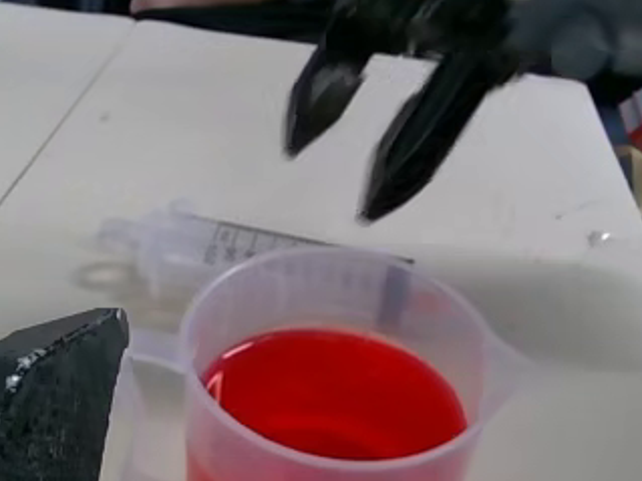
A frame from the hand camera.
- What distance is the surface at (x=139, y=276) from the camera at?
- 0.390 metres.
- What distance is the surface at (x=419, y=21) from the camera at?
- 0.298 metres.
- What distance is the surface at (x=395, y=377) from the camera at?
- 0.260 metres.
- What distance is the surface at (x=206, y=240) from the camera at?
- 0.419 metres.
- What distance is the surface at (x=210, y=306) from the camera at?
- 0.244 metres.
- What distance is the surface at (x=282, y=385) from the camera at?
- 0.258 metres.
